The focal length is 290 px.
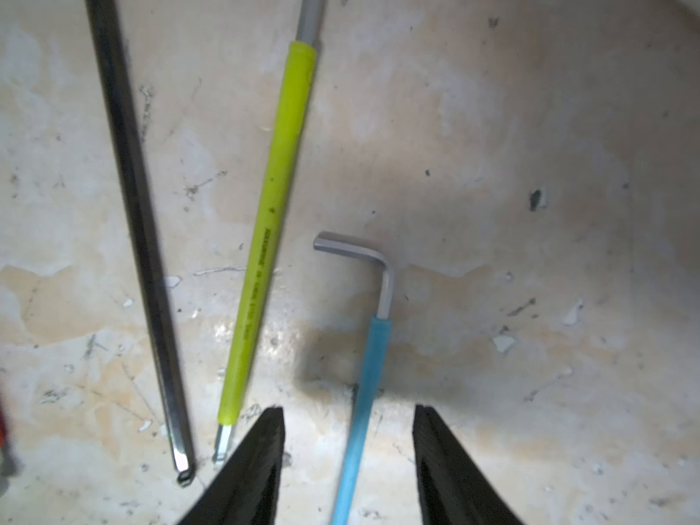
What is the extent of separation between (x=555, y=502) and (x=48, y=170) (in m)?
0.215

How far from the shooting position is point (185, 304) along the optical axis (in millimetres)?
104

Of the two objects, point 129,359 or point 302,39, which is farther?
point 129,359

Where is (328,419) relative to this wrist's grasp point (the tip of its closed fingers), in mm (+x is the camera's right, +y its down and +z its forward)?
(-4, 6, 16)

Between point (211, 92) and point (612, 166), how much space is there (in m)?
0.127

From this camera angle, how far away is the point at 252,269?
0.098 meters

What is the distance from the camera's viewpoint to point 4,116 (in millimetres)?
93

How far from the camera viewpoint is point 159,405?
11.1 centimetres

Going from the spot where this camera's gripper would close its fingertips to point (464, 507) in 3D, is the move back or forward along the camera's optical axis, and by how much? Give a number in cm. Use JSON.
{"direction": "back", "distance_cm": 3.4}

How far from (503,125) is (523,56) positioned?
19 mm

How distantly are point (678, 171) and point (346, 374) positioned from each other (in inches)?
4.76

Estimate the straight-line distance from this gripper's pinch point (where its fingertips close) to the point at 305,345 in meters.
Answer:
0.026

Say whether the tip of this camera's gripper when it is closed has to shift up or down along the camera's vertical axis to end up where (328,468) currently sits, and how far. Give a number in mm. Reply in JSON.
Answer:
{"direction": "down", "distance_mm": 25}

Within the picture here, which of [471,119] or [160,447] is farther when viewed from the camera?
[160,447]

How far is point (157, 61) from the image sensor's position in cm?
9.0

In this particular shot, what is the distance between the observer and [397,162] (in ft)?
0.312

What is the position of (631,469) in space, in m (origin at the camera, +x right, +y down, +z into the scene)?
(0.102, 0.070, 0.113)

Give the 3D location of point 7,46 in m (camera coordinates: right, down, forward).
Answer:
(-0.112, -0.066, 0.089)

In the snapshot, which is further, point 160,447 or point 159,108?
point 160,447

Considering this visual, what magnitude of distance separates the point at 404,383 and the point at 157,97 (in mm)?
124

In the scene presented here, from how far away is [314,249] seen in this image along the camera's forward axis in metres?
0.099

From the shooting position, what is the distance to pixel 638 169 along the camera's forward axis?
95 millimetres

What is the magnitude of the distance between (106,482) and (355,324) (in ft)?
0.401

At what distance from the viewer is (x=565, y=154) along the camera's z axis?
9.5cm

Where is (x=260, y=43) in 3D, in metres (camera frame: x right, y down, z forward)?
(-0.028, -0.063, 0.089)
